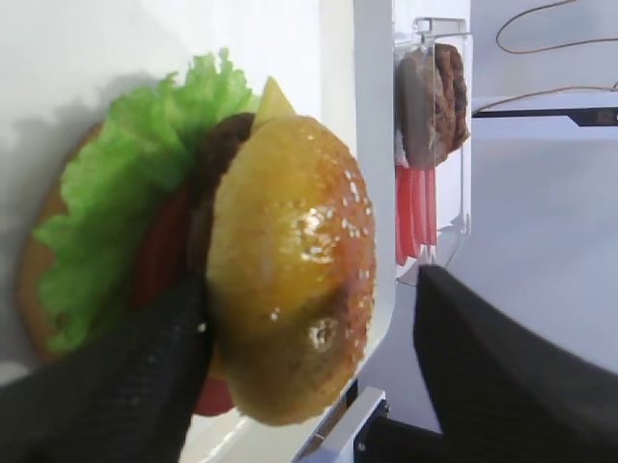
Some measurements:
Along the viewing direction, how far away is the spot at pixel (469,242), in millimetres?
The camera is 1771 millimetres from the spot at pixel (469,242).
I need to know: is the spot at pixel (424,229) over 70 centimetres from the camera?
no
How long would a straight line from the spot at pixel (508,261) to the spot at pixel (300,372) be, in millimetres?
approx 1773 millimetres
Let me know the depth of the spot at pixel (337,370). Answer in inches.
Depth: 4.8 inches.
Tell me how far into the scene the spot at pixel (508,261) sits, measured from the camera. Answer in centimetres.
172.4 centimetres from the camera.
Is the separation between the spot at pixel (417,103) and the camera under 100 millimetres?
no
